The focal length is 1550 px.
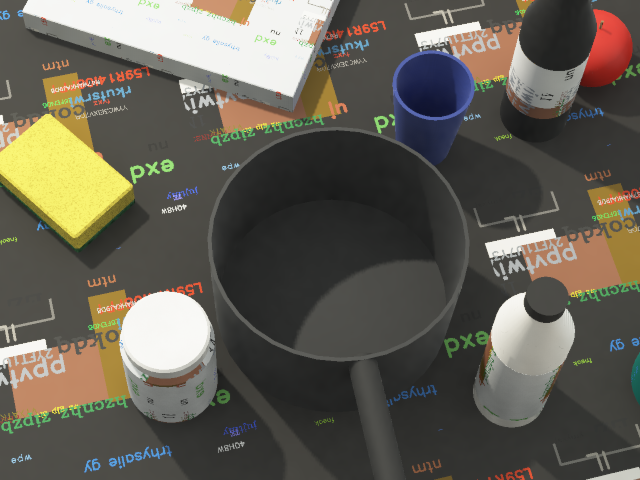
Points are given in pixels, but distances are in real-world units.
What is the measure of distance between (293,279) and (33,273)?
0.709ft

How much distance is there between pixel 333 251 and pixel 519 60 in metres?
0.221

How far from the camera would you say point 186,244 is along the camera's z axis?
130.7cm

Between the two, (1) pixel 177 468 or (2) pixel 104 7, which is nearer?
(1) pixel 177 468

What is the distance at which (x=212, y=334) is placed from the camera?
1175mm

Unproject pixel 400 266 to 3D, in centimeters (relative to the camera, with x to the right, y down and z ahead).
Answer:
(6.7, 2.2, 130.0)

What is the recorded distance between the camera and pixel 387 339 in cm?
127.0

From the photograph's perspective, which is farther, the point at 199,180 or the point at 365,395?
the point at 199,180

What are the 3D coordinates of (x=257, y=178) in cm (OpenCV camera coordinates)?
(-5.0, -4.9, 124.7)

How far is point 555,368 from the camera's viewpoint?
1145 millimetres

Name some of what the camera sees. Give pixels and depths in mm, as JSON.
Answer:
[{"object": "bottle", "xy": [524, 354], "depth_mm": 1122}, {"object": "pot", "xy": [338, 273], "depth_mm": 1295}]

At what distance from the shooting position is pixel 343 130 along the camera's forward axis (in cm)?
122.9

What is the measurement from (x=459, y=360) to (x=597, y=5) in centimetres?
38.1

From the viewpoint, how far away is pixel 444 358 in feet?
4.162

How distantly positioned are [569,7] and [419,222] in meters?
0.218

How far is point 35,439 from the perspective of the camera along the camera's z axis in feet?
4.022

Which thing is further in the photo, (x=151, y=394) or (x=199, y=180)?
(x=199, y=180)

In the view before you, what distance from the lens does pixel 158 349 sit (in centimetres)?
114.8
